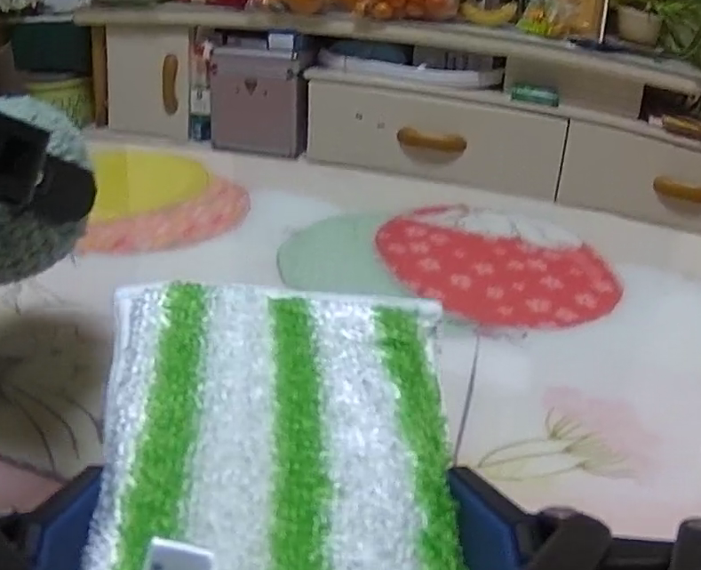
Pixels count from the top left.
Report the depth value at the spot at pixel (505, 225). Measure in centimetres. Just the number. 39.1
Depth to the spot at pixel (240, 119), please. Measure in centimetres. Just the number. 133.0
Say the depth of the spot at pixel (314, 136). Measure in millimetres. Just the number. 1309
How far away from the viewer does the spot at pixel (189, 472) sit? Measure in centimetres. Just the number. 10.7
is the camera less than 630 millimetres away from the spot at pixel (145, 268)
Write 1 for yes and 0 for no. 1
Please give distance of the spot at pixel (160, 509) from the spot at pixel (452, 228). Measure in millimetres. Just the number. 302
